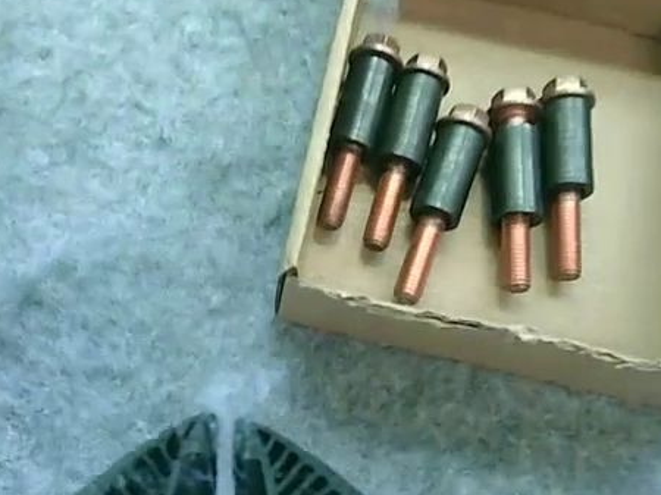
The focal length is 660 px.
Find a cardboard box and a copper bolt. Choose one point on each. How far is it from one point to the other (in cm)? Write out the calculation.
Cardboard box: pixel (632, 332), depth ≈ 23.7 cm
Copper bolt: pixel (381, 221), depth ≈ 23.3 cm
Offset in the image plane ≈ 9.8 cm
Depth offset = 23.7 - 23.3 = 0.4 cm
Total distance = √(offset in the image plane² + depth offset²) = √(9.8² + 0.4²) = 9.8 cm
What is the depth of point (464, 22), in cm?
26.6
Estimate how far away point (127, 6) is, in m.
0.263
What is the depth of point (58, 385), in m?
0.224
